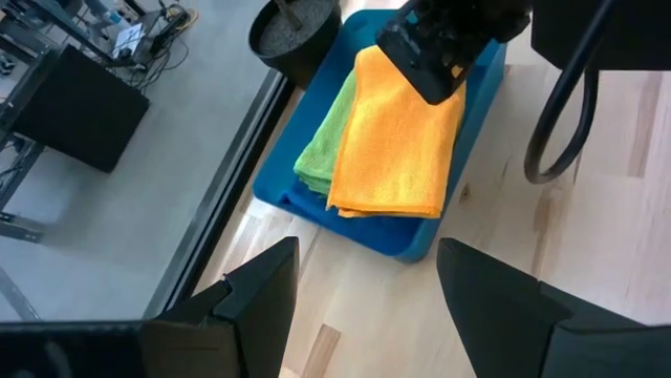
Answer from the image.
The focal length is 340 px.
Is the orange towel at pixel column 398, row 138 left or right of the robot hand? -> Right
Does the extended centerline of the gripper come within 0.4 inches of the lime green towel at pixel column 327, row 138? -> No
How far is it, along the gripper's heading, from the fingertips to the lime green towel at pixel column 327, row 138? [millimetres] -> 249 millimetres
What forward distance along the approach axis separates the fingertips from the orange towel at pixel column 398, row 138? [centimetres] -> 19.1 centimetres
